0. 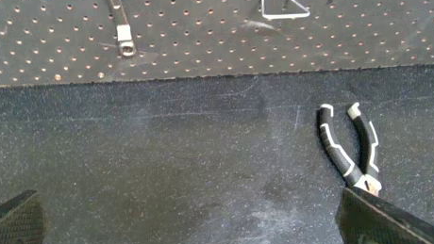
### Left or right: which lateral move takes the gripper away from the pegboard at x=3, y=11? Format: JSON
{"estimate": "right"}

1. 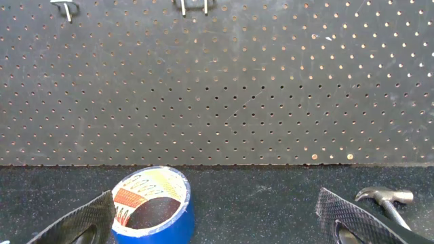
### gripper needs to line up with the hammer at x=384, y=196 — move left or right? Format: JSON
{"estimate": "right"}

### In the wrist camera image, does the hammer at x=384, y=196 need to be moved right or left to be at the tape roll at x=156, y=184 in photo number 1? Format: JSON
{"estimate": "left"}

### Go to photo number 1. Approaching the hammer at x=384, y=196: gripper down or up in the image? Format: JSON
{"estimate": "down"}

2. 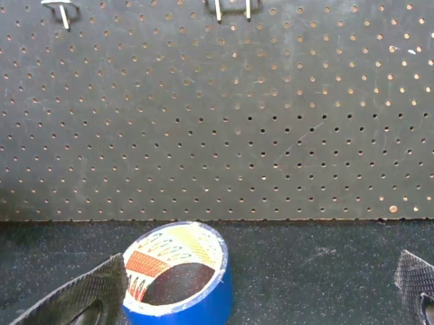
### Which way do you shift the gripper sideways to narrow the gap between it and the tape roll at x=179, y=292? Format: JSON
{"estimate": "left"}

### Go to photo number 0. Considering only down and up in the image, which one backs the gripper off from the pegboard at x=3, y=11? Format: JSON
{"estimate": "down"}

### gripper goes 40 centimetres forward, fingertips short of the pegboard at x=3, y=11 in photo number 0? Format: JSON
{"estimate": false}

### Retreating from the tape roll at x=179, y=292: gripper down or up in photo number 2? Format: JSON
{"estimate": "up"}

